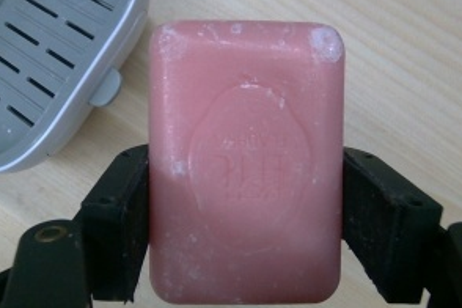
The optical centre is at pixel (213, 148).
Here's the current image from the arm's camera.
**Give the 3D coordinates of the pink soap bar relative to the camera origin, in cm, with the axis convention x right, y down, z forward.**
(0.8, -1.0, 8.2)

